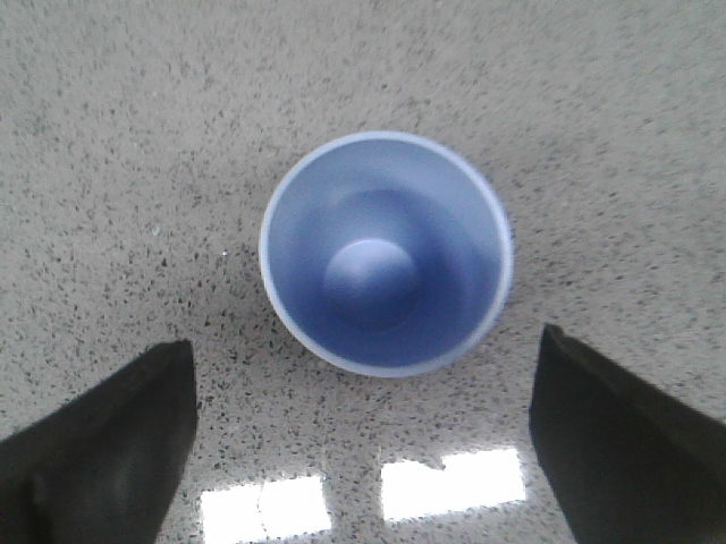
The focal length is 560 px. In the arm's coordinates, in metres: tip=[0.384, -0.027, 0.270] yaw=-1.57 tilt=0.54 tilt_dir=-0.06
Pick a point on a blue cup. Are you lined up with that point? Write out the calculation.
Blue cup: at (387, 260)
Going straight down, the gripper lands at: (341, 374)
Gap right in the image ≈ 0.021 m
Gap up in the image ≈ 0.056 m
Image right, in the arm's axes = (cos(yaw), sin(yaw)) = (cos(-1.57), sin(-1.57)) = (0.001, -1.000)
Image up, in the arm's axes = (-sin(yaw), cos(yaw)) = (1.000, 0.001)
Move = gap right * image right + gap up * image up = 0.021 * (0.001, -1.000) + 0.056 * (1.000, 0.001) = (0.056, -0.021) m
Goal = tip + move = (0.384, -0.027) + (0.056, -0.021) = (0.440, -0.048) m
Distance to move = sqrt(0.056^2 + (-0.021)^2) = 0.060 m
Lined up (within 0.02 m)? 0.060 >= 0.02, so no
